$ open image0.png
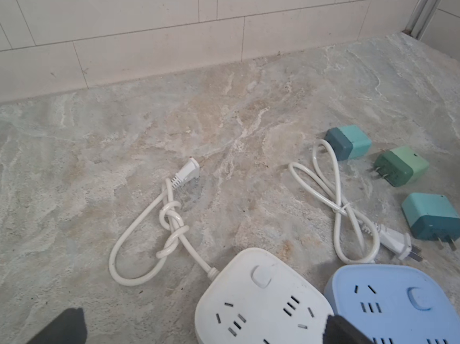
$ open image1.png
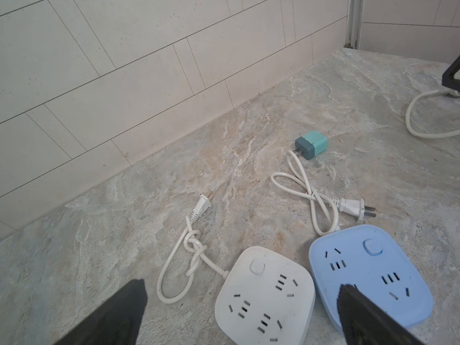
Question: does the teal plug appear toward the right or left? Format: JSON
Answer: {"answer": "right"}

